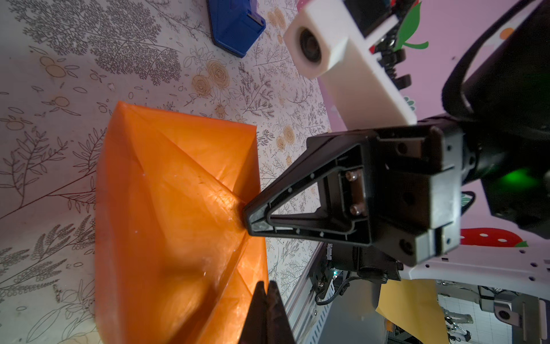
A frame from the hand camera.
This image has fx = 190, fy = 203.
The surface at (58, 12) — depth? (in centimeters)

16.8

Guess how far the surface at (302, 135) is from the lens. (in centimeters)

46.2

camera to the surface at (82, 24) distance pls
(in centimeters)

17.9

What is the true 3D distance from the surface at (58, 12) to the surface at (298, 45)? (in centimeters)

21.5

How far does the surface at (298, 45) lie from the point of view of this shot? (in centimeters)

11.9

Can you tell how far the surface at (213, 96) is from the camera? (in centimeters)

28.0

